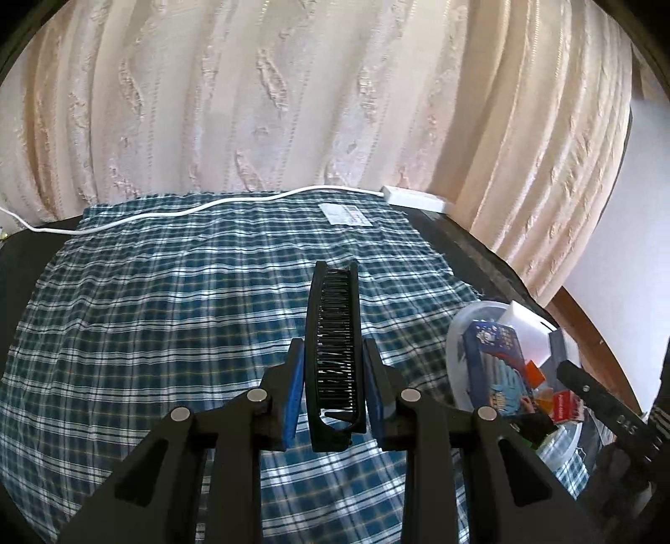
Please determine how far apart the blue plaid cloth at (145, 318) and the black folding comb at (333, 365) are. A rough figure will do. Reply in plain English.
Between the blue plaid cloth at (145, 318) and the black folding comb at (333, 365), the distance is 0.22 m.
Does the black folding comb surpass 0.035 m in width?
No.
